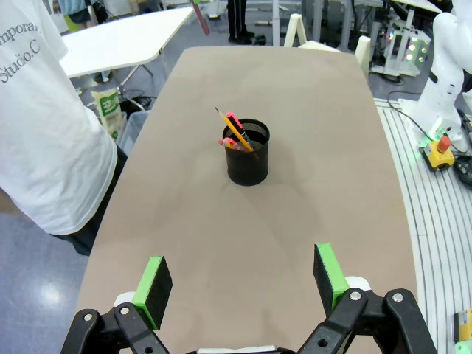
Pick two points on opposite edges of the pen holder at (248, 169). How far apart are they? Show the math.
Physical size ≈ 7.2 cm
Opposite edges: (225, 151), (267, 153)
Size in pixels = sqrt((267 - 225)^2 + (153 - 151)^2) = 42 px
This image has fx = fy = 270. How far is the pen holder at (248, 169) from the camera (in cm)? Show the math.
Distance from the camera = focal length * physical size / size in pixels = 270 * 7.2 / 42 = 46.3 cm
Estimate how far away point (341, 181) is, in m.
0.508
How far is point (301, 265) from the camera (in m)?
0.420
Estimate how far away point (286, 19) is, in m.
2.999
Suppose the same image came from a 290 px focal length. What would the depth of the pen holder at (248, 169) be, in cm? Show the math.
Distance from the camera = focal length * physical size / size in pixels = 290 * 7.2 / 42 = 49.7 cm
